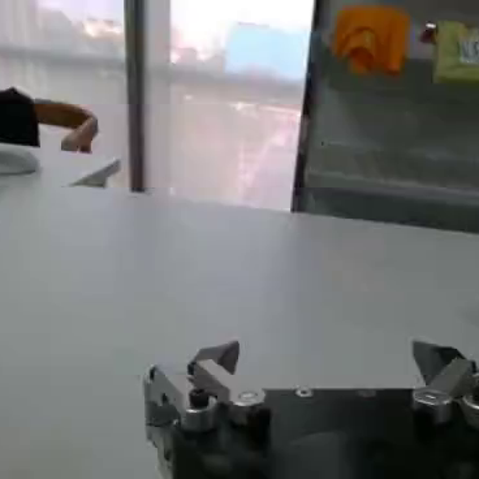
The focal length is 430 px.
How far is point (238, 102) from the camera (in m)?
1.724
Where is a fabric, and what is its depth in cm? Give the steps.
Pixel: (371, 34)
Edges: (333, 39), (408, 39)
Apparent size = 408 - 333 = 75 px
True size ~ 18.7 cm
Depth = focal length * true size / apparent size = 430 * 18.7 / 75 = 107.2 cm
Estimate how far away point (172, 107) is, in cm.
176.0
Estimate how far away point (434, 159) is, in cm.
155.9
